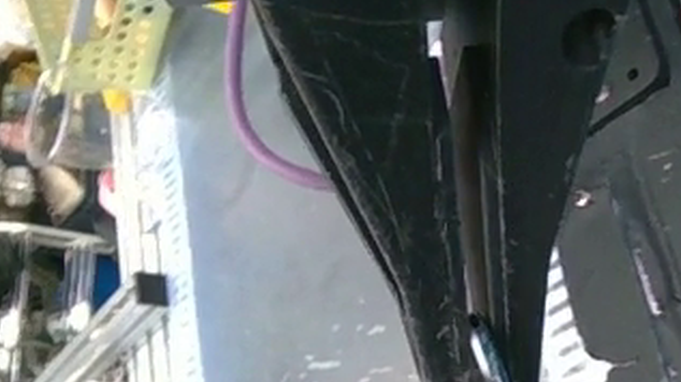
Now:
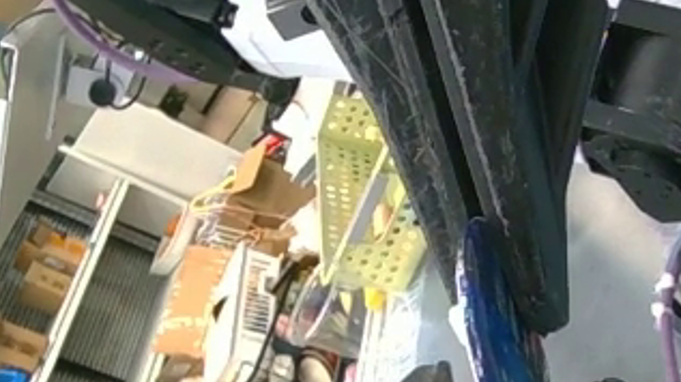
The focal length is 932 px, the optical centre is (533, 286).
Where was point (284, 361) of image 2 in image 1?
[19, 174]
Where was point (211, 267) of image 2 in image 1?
out of view
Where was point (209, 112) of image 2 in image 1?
out of view
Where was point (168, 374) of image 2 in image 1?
out of view
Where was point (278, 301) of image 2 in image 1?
out of view
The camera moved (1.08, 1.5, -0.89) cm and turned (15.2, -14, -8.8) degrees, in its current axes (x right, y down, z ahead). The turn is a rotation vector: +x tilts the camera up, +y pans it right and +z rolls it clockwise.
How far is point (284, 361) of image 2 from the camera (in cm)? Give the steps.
Match in image 1: (19, 174)
Lens distortion: small
Corrected for the turn = (19, 174) rotated by (-15.2, 14, 8.8) degrees = (290, 368)
Disparity in y = 368 - 361 = 7 px, too small to triangulate
Depth ≈ 295.1 cm
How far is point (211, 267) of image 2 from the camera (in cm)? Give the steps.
Match in image 1: out of view, so can't triangulate
Depth ≈ 337.0 cm
